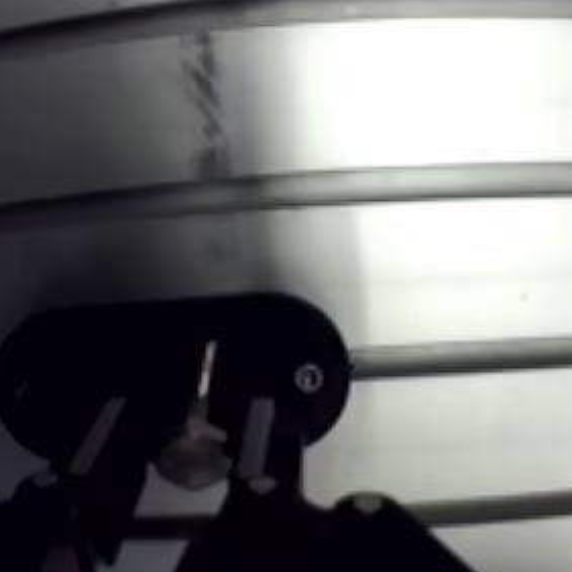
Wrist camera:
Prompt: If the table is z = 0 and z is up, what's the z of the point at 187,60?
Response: It's 0.0 in up.

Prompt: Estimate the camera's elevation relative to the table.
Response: It's 8.3 in up.

